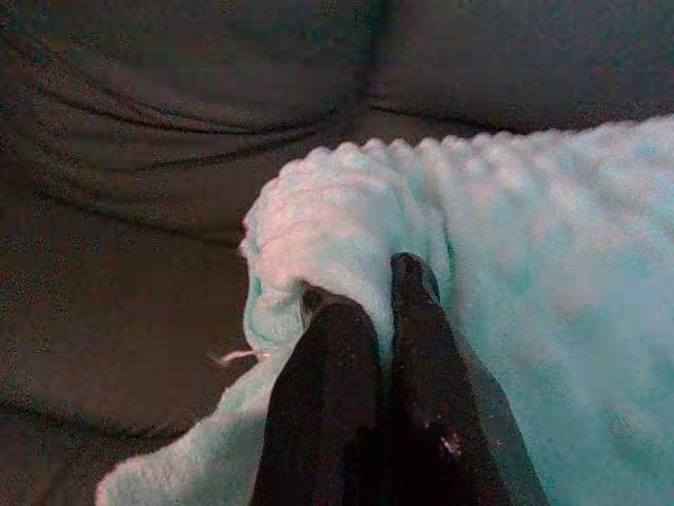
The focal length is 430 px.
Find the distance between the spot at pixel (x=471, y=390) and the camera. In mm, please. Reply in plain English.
The estimated depth of the spot at pixel (x=471, y=390) from the camera is 61 mm.
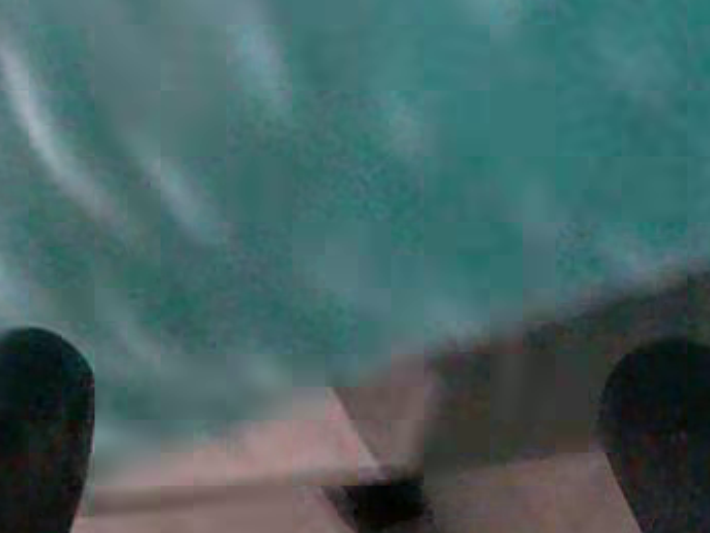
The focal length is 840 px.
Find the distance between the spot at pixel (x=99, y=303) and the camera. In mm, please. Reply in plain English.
The estimated depth of the spot at pixel (x=99, y=303) from the camera is 115 mm.
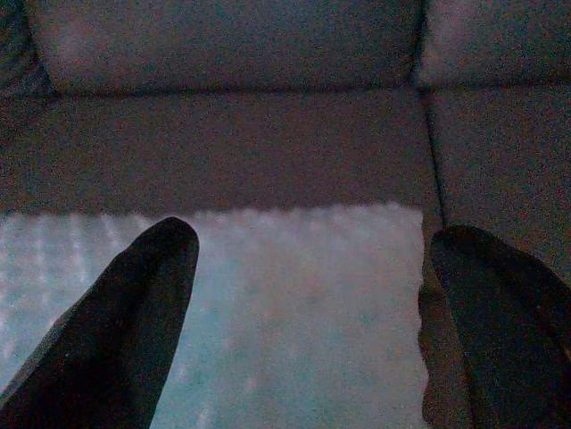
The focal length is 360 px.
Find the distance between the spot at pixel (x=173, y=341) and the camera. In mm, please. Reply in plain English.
The estimated depth of the spot at pixel (x=173, y=341) from the camera is 85 mm.
